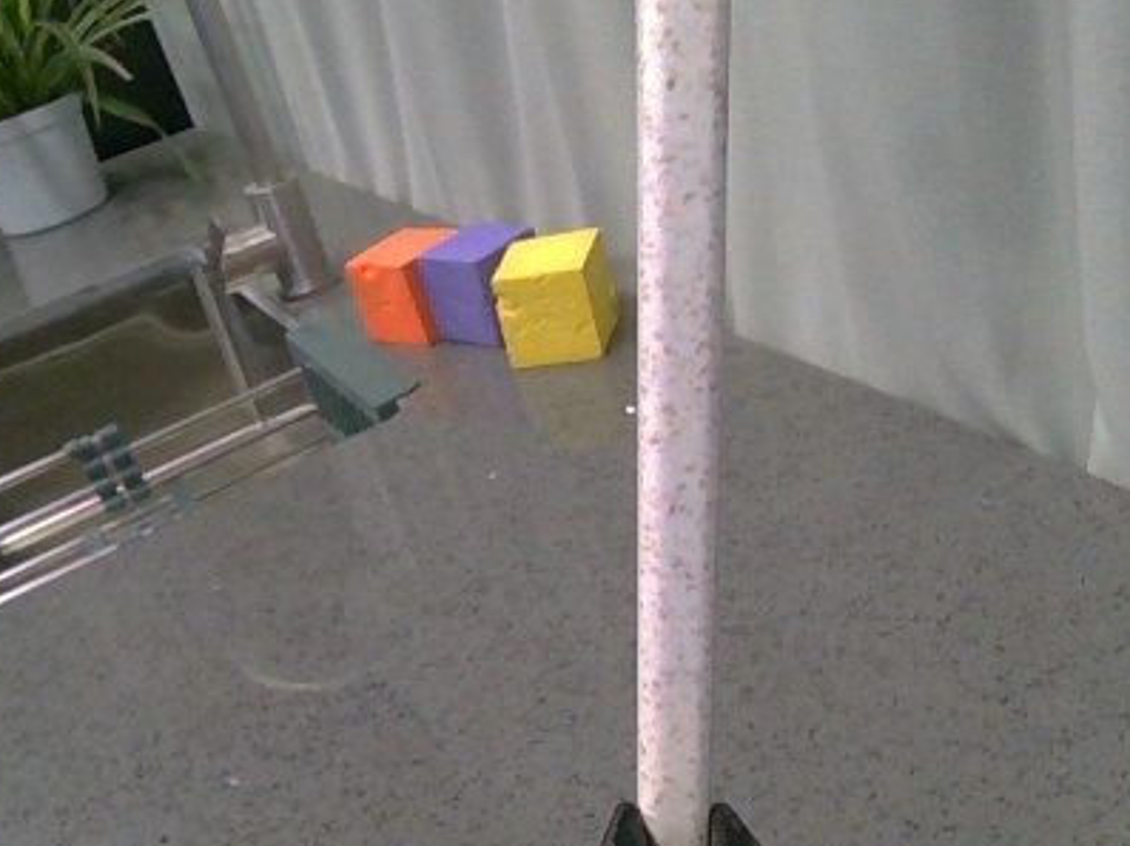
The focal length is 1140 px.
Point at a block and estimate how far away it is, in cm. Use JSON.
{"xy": [553, 283], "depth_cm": 67.1}
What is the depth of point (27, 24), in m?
1.19
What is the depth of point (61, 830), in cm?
46.3
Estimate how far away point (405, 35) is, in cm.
88.1
